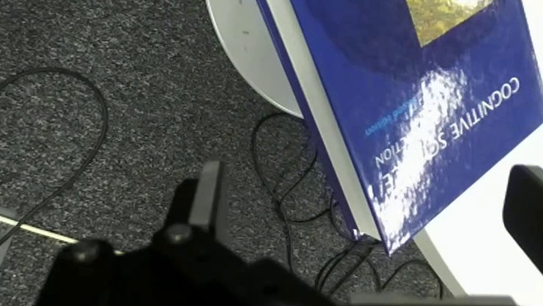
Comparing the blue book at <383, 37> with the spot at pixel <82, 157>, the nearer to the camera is the blue book at <383, 37>.
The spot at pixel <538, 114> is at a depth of 39 cm.
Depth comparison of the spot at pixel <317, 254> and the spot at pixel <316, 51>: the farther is the spot at pixel <317, 254>.
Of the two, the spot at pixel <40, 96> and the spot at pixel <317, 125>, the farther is the spot at pixel <40, 96>.
